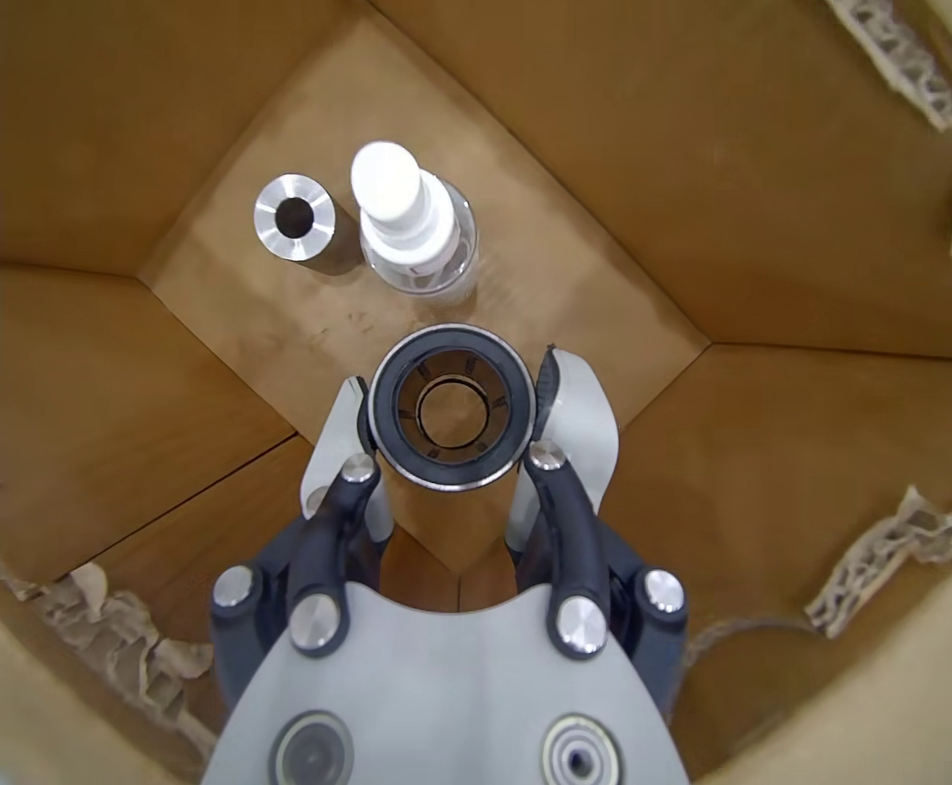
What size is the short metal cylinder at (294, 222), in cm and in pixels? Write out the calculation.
Actual size ≈ 3.9 cm
Endpoints: (294, 174), (294, 262)
Size in pixels = 262 − 174 = 88 px
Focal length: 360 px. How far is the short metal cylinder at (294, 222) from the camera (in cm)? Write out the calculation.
Distance from the camera = focal length × actual size ÷ size in pixels = 360 × 3.9 ÷ 88 = 16.0 cm
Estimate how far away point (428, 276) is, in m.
0.112
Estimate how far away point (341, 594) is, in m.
0.061
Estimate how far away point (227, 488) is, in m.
0.154
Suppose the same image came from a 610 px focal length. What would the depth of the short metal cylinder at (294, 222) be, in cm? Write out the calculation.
Distance from the camera = focal length × actual size ÷ size in pixels = 610 × 3.9 ÷ 88 = 27.0 cm
